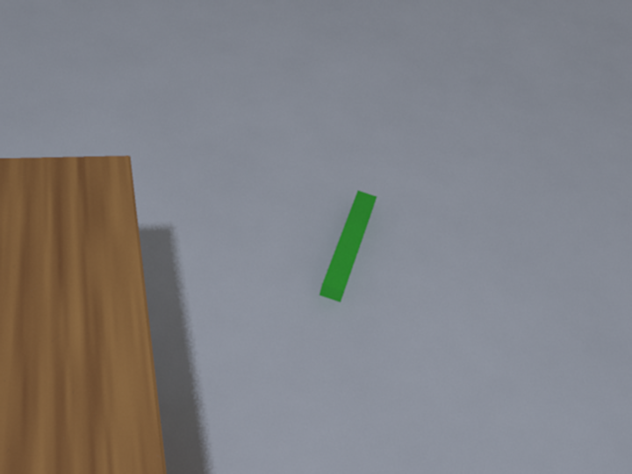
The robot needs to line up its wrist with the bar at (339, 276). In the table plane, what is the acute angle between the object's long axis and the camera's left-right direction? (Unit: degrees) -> 74
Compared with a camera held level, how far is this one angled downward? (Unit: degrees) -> 45
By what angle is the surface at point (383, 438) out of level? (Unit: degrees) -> 0
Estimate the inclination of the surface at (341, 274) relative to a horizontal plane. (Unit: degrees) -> 0
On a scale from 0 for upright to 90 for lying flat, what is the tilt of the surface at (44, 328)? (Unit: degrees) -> 90
